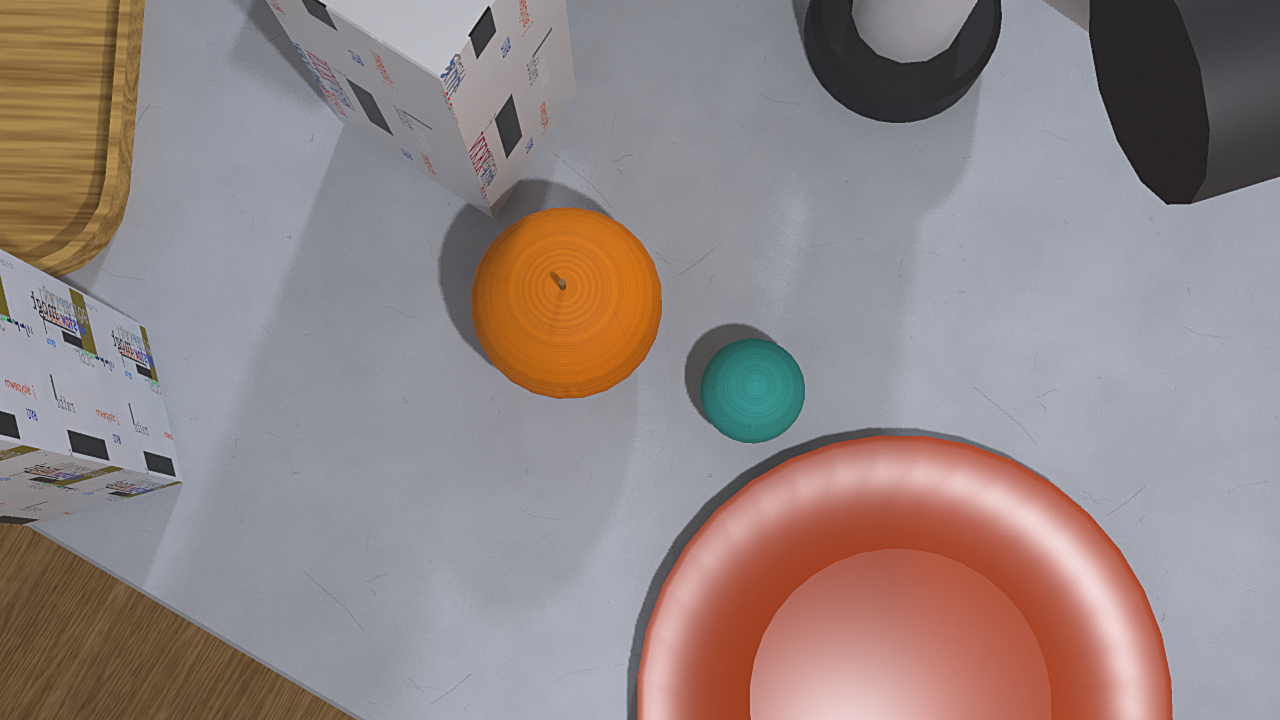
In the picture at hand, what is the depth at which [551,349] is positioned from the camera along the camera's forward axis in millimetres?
629

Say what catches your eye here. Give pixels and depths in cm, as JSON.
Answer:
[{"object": "ball", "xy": [752, 390], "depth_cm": 64.9}]

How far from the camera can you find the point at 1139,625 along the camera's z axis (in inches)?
26.19

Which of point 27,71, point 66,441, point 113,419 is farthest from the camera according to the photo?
point 27,71

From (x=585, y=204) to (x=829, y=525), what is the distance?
170 mm

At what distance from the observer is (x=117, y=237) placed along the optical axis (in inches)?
27.57

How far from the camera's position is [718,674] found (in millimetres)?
667

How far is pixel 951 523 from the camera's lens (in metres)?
0.68

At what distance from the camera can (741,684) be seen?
0.67 meters

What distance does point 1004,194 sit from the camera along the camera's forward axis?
0.70 m

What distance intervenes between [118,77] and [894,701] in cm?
41.3

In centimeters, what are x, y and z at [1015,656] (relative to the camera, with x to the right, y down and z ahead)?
(15.4, 12.1, 67.4)

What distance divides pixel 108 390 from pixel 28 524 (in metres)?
0.10

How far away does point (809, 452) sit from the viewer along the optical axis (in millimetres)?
674

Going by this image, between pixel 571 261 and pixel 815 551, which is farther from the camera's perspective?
pixel 815 551

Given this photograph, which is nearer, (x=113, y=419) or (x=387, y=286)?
(x=113, y=419)

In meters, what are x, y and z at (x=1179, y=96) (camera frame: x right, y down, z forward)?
(0.118, -0.057, 0.359)

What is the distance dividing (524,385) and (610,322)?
47mm
